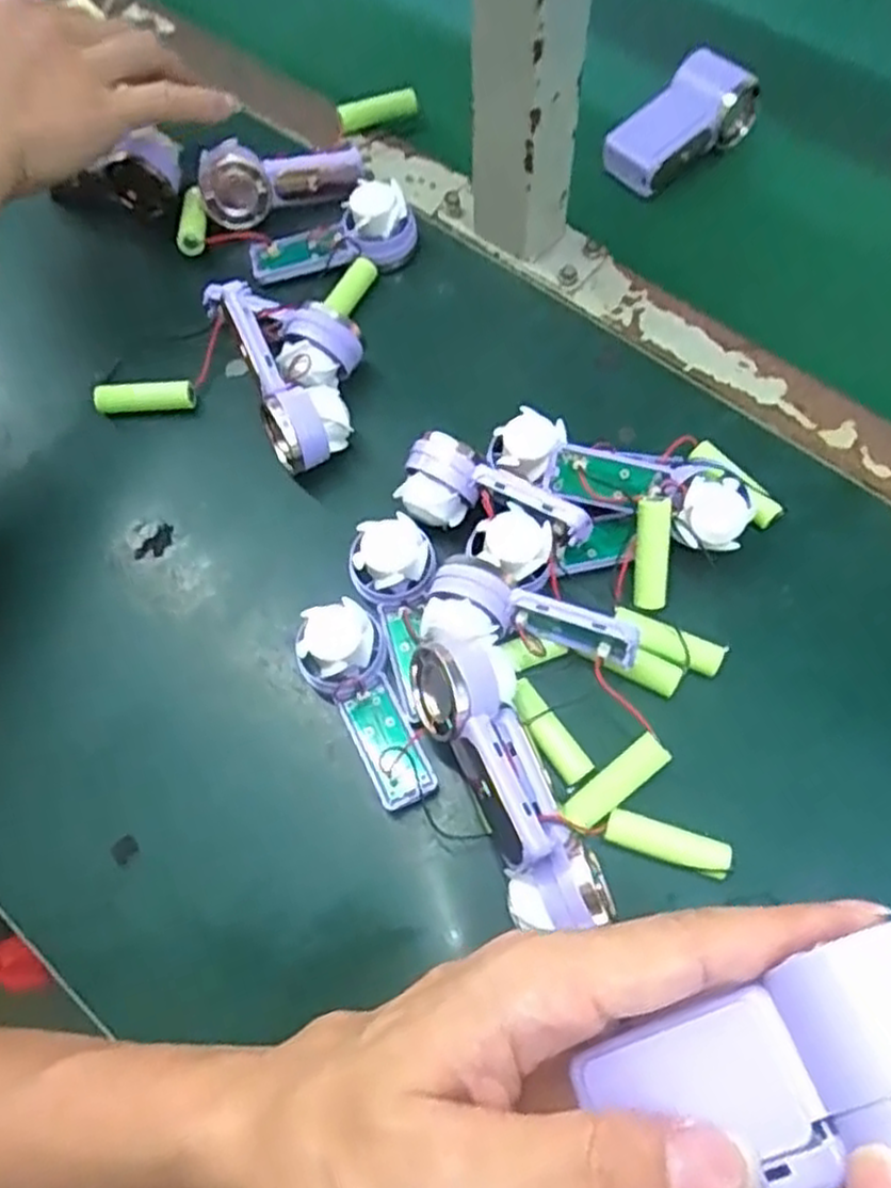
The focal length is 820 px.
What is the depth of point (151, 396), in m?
0.43
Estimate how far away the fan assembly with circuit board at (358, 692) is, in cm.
35.1
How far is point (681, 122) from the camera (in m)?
0.47
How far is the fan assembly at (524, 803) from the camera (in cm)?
32.5
